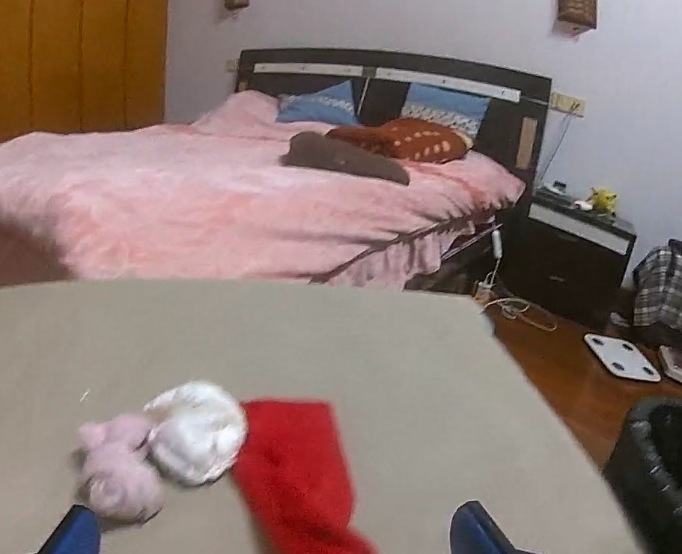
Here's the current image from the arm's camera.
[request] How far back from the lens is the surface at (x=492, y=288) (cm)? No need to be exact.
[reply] 195 cm
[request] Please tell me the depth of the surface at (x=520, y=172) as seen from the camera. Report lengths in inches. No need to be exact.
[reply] 83 in
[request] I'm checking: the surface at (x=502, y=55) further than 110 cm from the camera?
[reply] yes
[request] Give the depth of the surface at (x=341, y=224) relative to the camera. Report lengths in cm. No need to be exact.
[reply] 90 cm
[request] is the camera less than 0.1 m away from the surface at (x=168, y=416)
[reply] no
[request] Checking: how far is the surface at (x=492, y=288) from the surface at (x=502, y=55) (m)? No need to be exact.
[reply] 1.20 m
